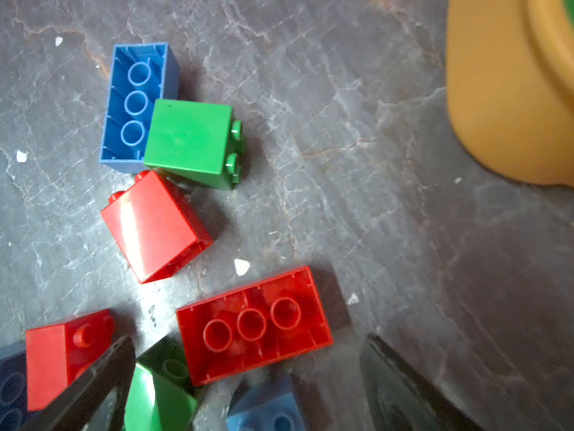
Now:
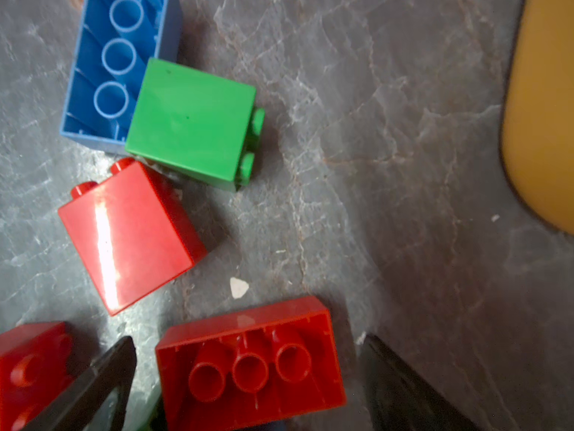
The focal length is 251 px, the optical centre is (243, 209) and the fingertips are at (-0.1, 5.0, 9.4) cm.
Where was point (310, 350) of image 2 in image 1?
[298, 301]
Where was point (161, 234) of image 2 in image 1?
[173, 220]
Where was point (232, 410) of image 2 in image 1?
[240, 357]
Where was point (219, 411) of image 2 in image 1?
[230, 359]
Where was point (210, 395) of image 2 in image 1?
[221, 346]
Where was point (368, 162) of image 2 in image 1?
[337, 151]
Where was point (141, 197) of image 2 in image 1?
[157, 195]
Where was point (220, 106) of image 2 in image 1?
[207, 123]
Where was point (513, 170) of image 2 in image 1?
[464, 137]
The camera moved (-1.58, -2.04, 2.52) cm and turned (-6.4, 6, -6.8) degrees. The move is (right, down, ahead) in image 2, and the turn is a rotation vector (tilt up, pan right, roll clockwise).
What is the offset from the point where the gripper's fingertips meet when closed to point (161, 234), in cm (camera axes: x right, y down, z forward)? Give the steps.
In image 1: (173, 220)
Lens distortion: small
Corrected for the turn = (173, 220) rotated by (6.4, -6, 6.8) degrees = (144, 182)
Parallax in y = 182 - 234 = -52 px
Pixels from centre = 182 - 209 = -27 px
Depth = (focal length · move down - pixels from centre · move ahead) / parallax = (251 · (-2.04) - (-27) · 2.52) / (-52) = (-512.04 - (-68.04)) / (-52) = -444 / (-52) = 8.5 cm
Right of the camera = (x - centre x) · depth / focal length = (161 - 243) · 8.5 / 251 = -2.8 cm
Down from the camera = (y - centre y) · depth / focal length = (234 - 209) · 8.5 / 251 = 0.8 cm
Offset = (right, down, depth) - fingertips = (-2.8, 0.8, 8.5) - (-0.1, 5.0, 9.4) = (-2.7, -4.2, -0.9) cm
Between the fingers? no
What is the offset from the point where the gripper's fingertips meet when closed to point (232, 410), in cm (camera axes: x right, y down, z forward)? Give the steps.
In image 1: (240, 357)
Lens distortion: small
Corrected for the turn = (240, 357) rotated by (6.4, -6, 6.8) degrees = (199, 320)
Parallax in y = 320 - 410 = -90 px
Pixels from centre = 320 - 209 = 111 px
Depth = (focal length · move down - pixels from centre · move ahead) / parallax = (251 · (-2.04) - 111 · 2.52) / (-90) = (-512.04 - 279.72) / (-90) = -791.76 / (-90) = 8.8 cm
Right of the camera ≈ -0.4 cm
Down from the camera ≈ 6.6 cm
Offset = (right, down, depth) - fingertips = (-0.4, 6.6, 8.8) - (-0.1, 5.0, 9.4) = (-0.3, 1.6, -0.6) cm
Between the fingers? maybe
